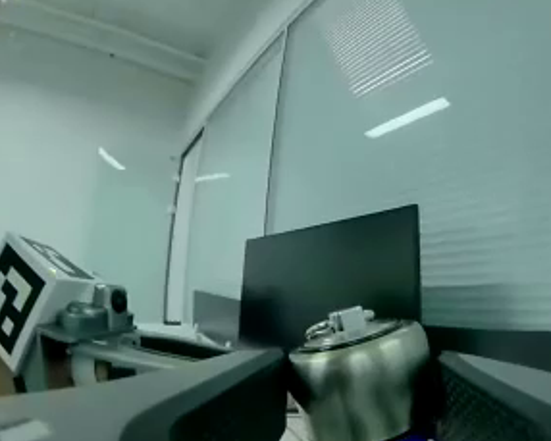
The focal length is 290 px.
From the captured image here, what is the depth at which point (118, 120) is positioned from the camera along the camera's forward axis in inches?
124.88

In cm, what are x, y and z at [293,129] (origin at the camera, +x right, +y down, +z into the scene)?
(6.5, -36.8, 116.1)

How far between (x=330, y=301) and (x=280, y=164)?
0.759 m

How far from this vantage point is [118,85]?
3201mm

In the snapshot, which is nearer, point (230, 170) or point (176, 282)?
point (230, 170)

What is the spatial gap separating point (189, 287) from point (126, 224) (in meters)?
1.375

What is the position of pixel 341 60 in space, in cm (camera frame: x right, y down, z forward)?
(21.4, -58.1, 94.9)

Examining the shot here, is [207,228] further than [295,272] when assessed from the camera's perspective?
Yes

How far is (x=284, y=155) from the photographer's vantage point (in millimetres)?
1193

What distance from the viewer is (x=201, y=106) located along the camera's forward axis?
284.9 centimetres

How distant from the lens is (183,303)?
7.426 ft

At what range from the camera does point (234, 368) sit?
0.260 ft

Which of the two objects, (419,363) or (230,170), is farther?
(230,170)

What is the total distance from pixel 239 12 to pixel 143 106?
1.544 m

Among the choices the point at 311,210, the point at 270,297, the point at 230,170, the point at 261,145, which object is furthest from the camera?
the point at 230,170

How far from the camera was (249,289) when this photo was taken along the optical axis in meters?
0.886

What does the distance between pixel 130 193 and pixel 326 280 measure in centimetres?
307.0

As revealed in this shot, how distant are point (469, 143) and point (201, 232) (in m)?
1.858

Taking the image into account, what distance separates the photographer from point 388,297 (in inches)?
17.86

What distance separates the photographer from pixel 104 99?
3120mm

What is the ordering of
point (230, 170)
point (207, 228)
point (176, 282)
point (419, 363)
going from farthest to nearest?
point (176, 282), point (207, 228), point (230, 170), point (419, 363)

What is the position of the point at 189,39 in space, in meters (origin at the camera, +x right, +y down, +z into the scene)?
(-1.100, -2.071, 3.167)

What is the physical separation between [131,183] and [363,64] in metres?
2.952
